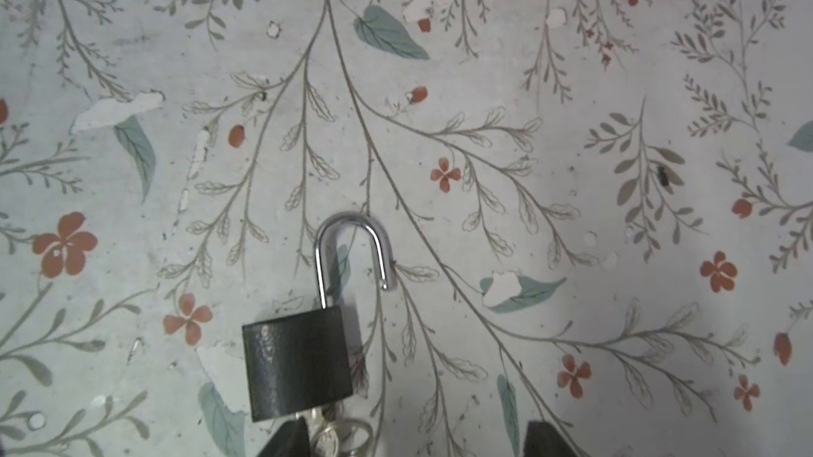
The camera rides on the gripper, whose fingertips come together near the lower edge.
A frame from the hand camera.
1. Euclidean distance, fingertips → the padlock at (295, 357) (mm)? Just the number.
52
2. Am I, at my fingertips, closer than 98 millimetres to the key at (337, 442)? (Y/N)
Y.
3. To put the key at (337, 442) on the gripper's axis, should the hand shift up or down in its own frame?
down
